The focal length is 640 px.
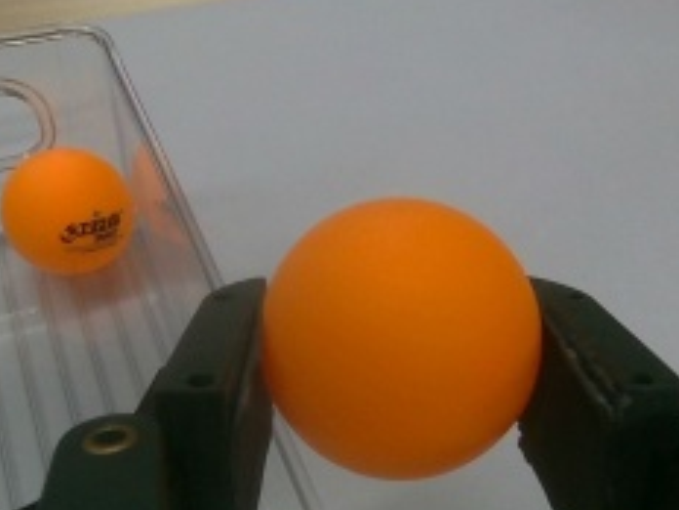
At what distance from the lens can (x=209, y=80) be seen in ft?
0.942

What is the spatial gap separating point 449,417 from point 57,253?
0.156 meters

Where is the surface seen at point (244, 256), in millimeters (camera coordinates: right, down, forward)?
(-35, 1, 231)

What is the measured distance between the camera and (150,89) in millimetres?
277

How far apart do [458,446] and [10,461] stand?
0.154 m

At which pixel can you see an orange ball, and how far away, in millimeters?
[399, 338], 69 millimeters

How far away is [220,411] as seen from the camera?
0.064 m

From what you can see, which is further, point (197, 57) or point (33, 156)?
point (197, 57)

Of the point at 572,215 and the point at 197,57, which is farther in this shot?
the point at 197,57

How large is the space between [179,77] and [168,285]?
111 millimetres

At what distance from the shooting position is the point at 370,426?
0.071 meters

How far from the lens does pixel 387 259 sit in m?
0.073

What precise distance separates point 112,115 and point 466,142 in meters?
0.156

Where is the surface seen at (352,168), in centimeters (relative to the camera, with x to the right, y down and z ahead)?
(0.5, -3.6, 26.7)

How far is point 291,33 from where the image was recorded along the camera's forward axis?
12.47 inches

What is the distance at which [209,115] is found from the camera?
0.898 ft

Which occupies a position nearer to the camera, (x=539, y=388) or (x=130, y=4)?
(x=539, y=388)

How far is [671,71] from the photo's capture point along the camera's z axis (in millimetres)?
344
